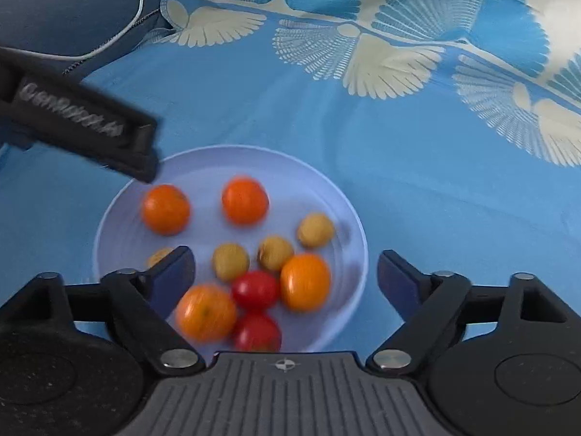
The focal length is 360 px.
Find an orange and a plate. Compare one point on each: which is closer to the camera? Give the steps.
Orange: at (305, 275), depth ≈ 22.1 cm
Plate: at (296, 190), depth ≈ 29.5 cm
Compare the depths: 22.1 < 29.5
Closer to the camera: orange
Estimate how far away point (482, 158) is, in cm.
35.7
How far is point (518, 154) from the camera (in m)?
0.37
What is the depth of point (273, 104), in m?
0.39
